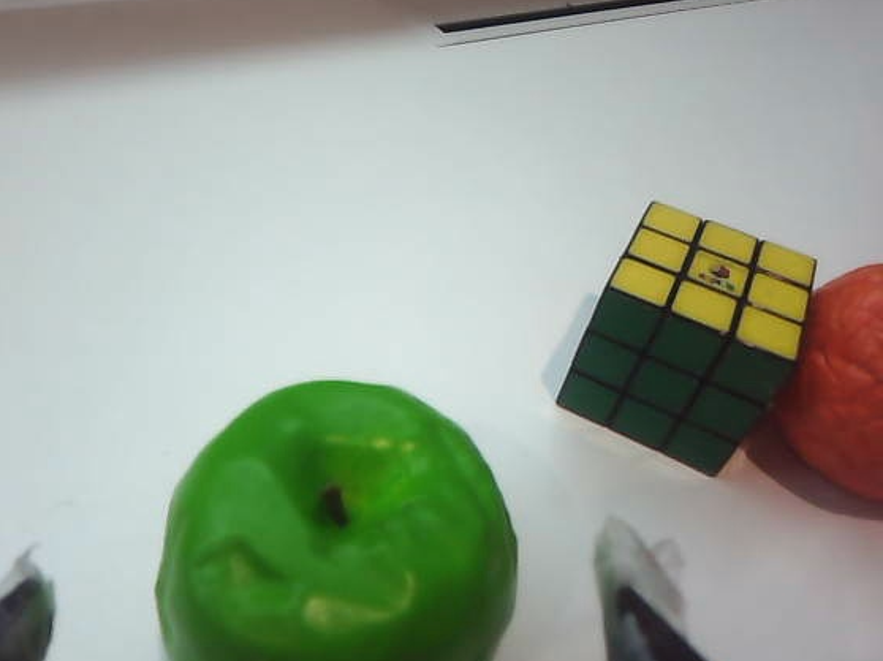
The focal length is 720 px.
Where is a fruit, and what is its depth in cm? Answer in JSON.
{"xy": [828, 411], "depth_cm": 21.7}
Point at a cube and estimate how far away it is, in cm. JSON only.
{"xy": [687, 350], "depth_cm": 21.6}
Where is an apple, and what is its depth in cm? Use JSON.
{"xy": [339, 554], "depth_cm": 13.4}
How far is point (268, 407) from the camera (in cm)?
16.0
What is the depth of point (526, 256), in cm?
31.7
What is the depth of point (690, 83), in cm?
46.3
